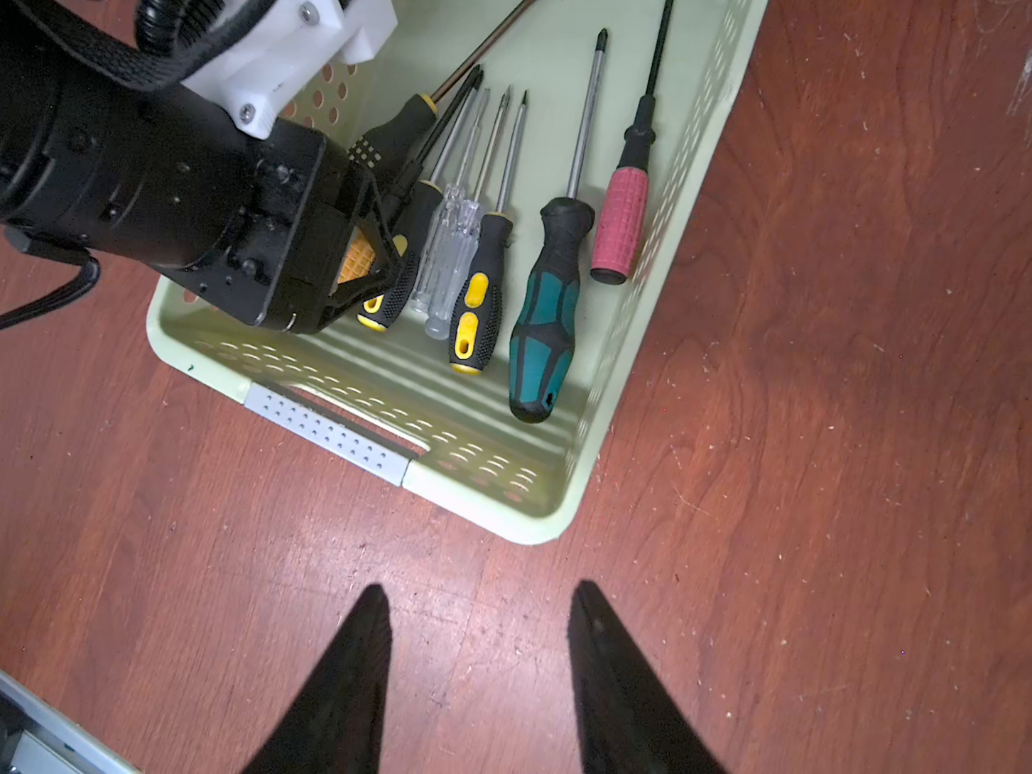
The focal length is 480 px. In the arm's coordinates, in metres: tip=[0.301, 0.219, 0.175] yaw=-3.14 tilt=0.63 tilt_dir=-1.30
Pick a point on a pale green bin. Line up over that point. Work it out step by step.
Pale green bin: pixel (489, 482)
Spot straight below the gripper: (537, 527)
Error right in the image ~ -0.021 m
Error up in the image ~ 0.012 m
Image right, in the arm's axes = (cos(yaw), sin(yaw)) = (cos(-3.14), sin(-3.14)) = (-1.000, -0.002)
Image up, in the arm's axes = (-sin(yaw), cos(yaw)) = (0.002, -1.000)
Move = error right * image right + error up * image up = -0.021 * (-1.000, -0.002) + 0.012 * (0.002, -1.000) = (0.021, -0.012) m
New position = tip + move = (0.301, 0.219) + (0.021, -0.012) = (0.322, 0.207) m
Distance to move = sqrt(0.021**2 + (-0.012)**2) = 0.024 m
Lined up before moving (within 0.02 m)? 0.024 >= 0.02, so no
